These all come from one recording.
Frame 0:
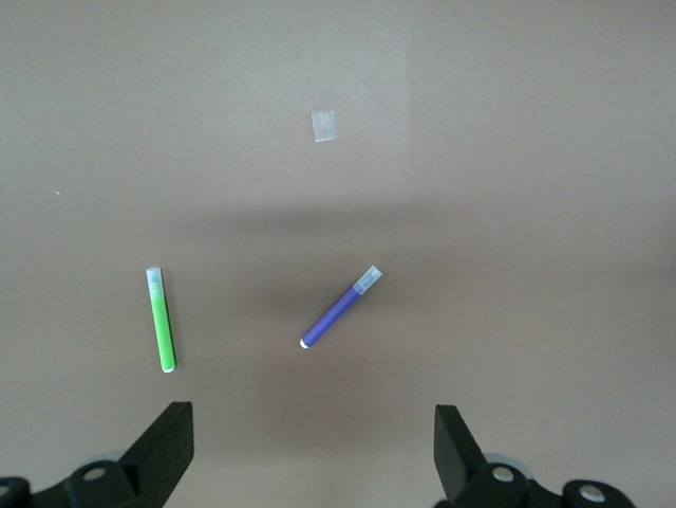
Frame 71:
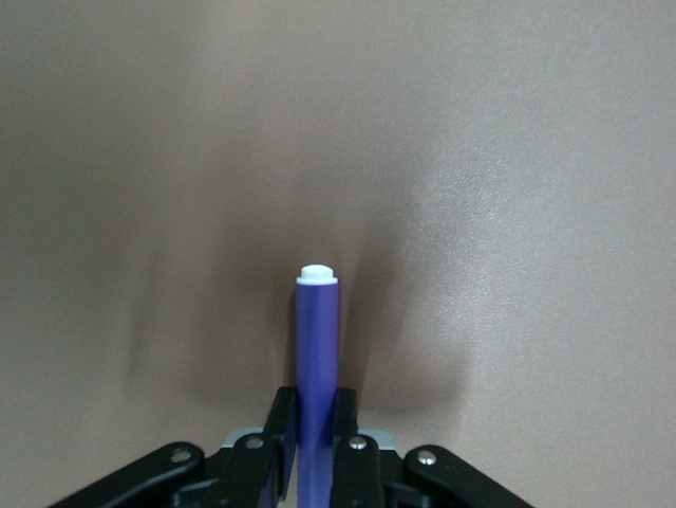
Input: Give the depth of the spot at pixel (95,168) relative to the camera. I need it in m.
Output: 0.156m.
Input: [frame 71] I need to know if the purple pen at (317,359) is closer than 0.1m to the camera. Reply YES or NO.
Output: NO.
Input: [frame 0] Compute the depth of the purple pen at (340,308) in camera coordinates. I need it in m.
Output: 0.488m.
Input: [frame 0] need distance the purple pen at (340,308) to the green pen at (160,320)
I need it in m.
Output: 0.215m.
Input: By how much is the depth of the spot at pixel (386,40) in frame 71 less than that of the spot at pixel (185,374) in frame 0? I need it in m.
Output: 0.369m.
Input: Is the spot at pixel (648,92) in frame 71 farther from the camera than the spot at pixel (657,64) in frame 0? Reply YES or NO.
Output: NO.
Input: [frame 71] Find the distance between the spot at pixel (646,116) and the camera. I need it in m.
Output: 0.139m.
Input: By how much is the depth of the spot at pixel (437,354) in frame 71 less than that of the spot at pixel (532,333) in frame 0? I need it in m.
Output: 0.361m.
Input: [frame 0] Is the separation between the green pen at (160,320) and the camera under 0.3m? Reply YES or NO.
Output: NO.
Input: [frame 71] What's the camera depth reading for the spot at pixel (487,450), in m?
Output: 0.150m.
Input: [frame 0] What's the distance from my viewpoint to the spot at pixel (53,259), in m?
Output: 0.470m.
